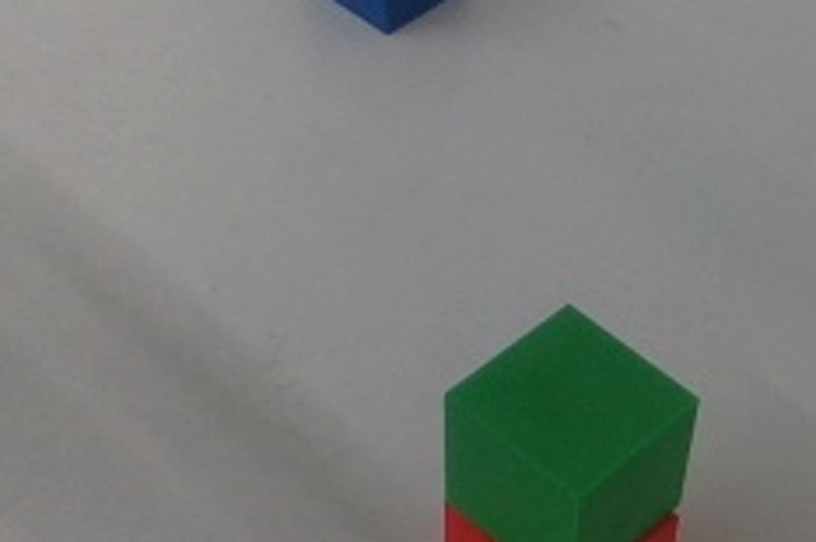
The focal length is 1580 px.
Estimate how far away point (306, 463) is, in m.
0.533
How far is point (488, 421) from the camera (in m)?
0.422
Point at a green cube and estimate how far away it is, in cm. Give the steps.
Location: (569, 417)
Edges: (490, 537), (639, 356)
Apparent size = √((639 − 490)² + (537 − 356)²) = 234 px
Real size ≈ 6.7 cm
Distance from the camera = focal length × real size / apparent size = 1580 × 6.7 / 234 = 45.2 cm
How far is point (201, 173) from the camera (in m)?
0.617
